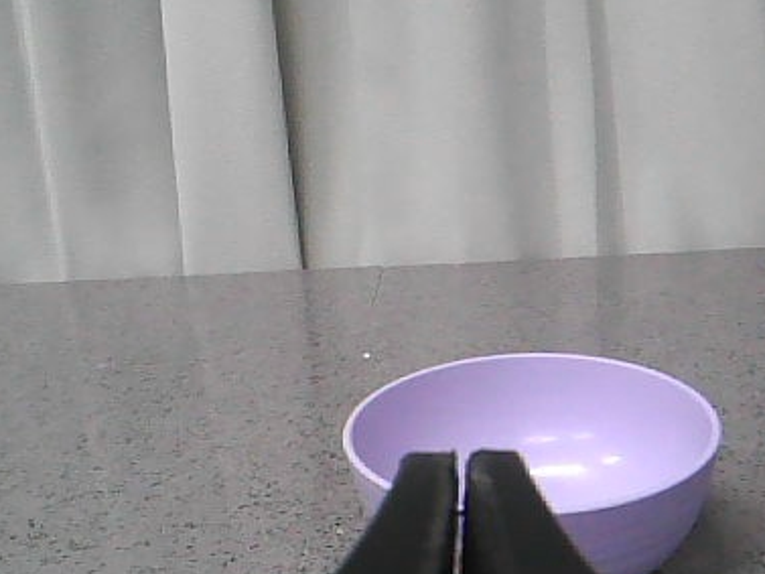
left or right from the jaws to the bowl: right
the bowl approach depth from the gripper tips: 25 cm
